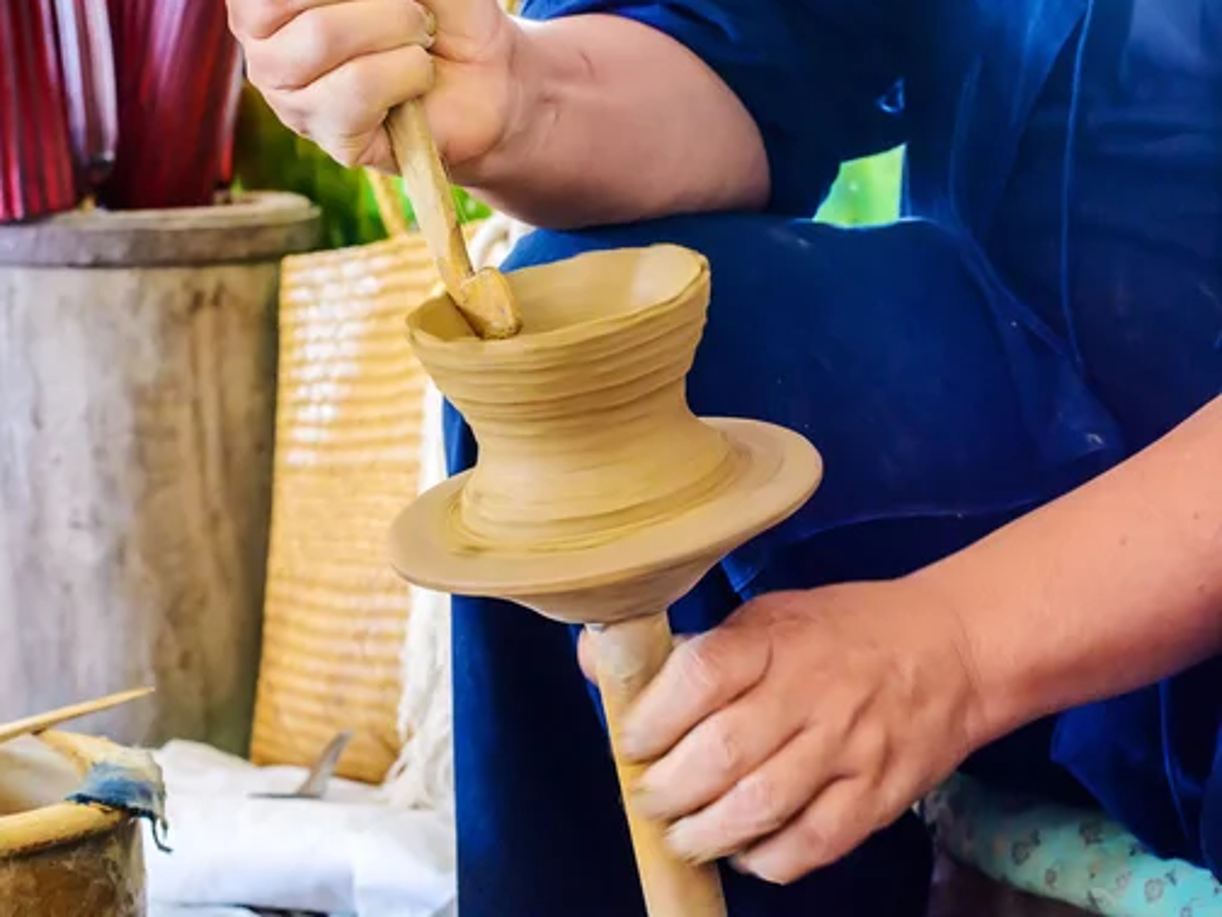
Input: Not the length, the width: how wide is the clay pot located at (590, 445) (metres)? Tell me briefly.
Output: I'd put it at 0.17m.
